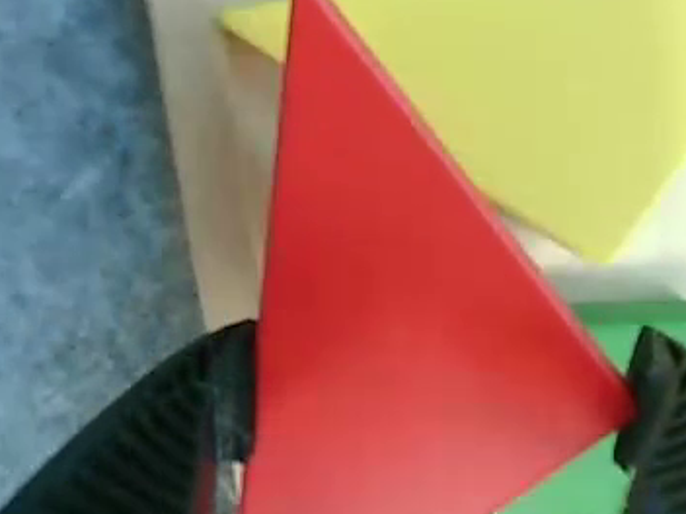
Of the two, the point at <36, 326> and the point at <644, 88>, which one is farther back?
the point at <36, 326>

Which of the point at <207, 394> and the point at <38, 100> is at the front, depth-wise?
the point at <207, 394>

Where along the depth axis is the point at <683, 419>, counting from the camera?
10.1 cm

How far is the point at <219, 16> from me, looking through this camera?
12.4 cm

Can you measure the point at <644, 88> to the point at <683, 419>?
5.0 cm

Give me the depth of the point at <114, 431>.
9.8 cm

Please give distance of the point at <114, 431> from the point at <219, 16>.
6.0 cm

